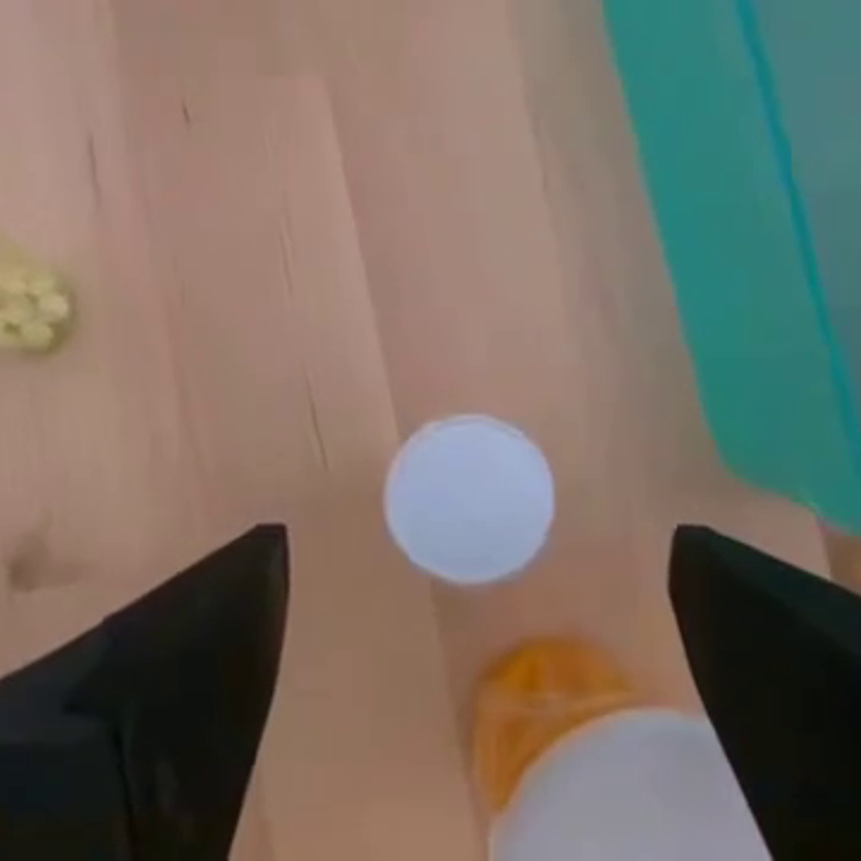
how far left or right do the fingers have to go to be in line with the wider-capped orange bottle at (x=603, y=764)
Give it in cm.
1.7 centimetres to the right.
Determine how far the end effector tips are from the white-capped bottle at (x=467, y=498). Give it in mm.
Approximately 12 millimetres.
